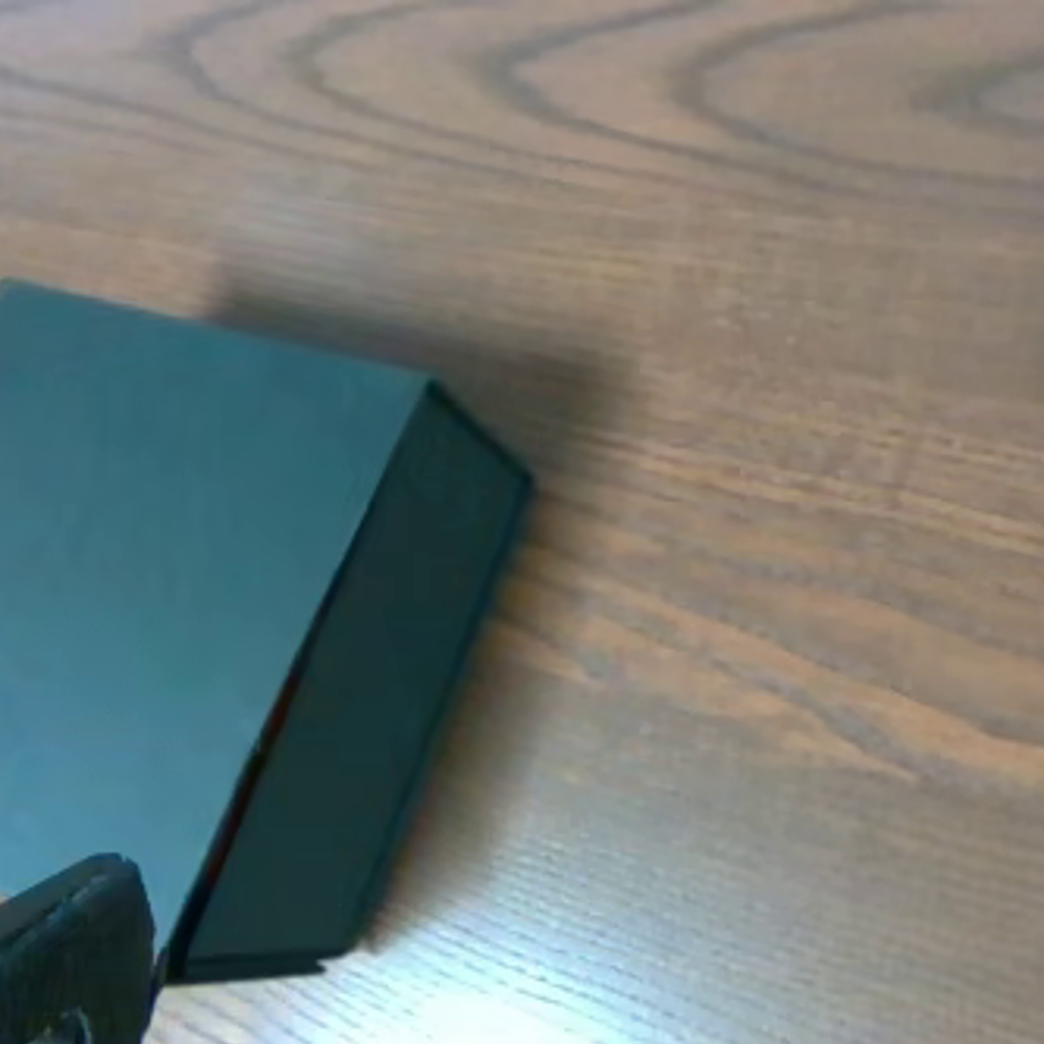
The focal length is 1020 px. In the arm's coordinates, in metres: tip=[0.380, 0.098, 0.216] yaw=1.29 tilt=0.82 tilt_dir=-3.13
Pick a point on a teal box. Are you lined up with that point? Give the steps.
Teal box: pixel (133, 638)
Going straight down, the gripper lands at: (865, 930)
Offset right in the picture ≈ -0.198 m
Offset up in the picture ≈ 0.080 m
Picture right, in the arm's axes = (cos(yaw), sin(yaw)) = (cos(1.29), sin(1.29)) = (0.277, 0.961)
Picture up, in the arm's axes = (-sin(yaw), cos(yaw)) = (-0.961, 0.277)
Move = offset right × picture right + offset up × picture up = -0.198 × (0.277, 0.961) + 0.080 × (-0.961, 0.277) = (-0.132, -0.168) m
New position = tip + move = (0.380, 0.098) + (-0.132, -0.168) = (0.248, -0.070) m
Distance to move = √((-0.132)² + (-0.168)²) = 0.214 m
Lined up (within 0.02 m)? 0.214 ≥ 0.02, so no
